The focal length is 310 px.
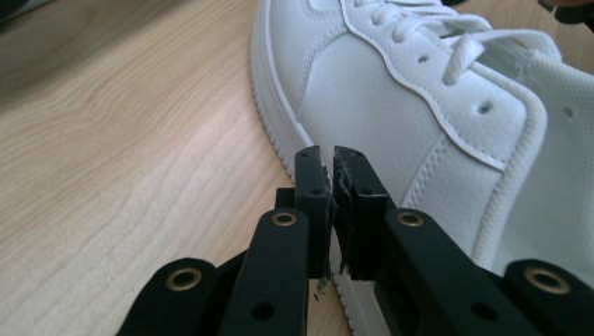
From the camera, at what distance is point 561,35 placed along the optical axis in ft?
1.146

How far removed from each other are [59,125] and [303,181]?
0.128m

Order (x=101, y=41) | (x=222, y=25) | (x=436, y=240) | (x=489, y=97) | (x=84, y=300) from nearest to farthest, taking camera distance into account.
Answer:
1. (x=436, y=240)
2. (x=489, y=97)
3. (x=84, y=300)
4. (x=101, y=41)
5. (x=222, y=25)

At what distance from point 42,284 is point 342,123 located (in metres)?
0.135

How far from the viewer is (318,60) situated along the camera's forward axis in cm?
15.2

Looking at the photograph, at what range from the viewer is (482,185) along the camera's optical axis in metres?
0.091

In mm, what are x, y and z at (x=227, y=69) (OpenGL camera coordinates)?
(-42, 60, -185)

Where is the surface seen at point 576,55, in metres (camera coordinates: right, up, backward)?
(0.314, 0.127, -0.340)

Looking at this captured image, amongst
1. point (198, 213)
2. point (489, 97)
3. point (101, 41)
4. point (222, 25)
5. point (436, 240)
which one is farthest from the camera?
point (222, 25)

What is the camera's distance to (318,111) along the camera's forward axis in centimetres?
14.2

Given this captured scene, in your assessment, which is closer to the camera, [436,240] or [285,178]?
[436,240]

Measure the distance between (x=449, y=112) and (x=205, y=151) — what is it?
0.115m

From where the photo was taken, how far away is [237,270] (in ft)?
0.229

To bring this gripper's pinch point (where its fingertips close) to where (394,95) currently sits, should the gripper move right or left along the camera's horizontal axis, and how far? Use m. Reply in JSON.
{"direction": "right", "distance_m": 0.031}

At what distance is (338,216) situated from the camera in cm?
9.3

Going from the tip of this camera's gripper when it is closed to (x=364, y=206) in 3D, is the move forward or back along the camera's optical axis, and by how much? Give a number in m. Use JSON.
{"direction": "back", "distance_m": 0.033}

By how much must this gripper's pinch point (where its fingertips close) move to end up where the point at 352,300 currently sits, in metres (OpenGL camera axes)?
(0.013, -0.048, -0.013)

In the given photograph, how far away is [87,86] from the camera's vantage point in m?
0.153

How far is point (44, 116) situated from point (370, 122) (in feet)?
0.489

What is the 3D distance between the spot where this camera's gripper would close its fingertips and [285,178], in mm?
56

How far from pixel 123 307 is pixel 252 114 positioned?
0.113m

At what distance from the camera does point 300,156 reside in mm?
106

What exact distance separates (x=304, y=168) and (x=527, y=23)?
1.265 feet

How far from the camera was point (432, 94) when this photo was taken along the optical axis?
0.333ft

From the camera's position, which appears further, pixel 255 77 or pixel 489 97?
pixel 255 77

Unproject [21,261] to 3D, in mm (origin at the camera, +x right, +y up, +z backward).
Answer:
(-107, -36, -118)

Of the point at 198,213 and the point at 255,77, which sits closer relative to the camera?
the point at 198,213
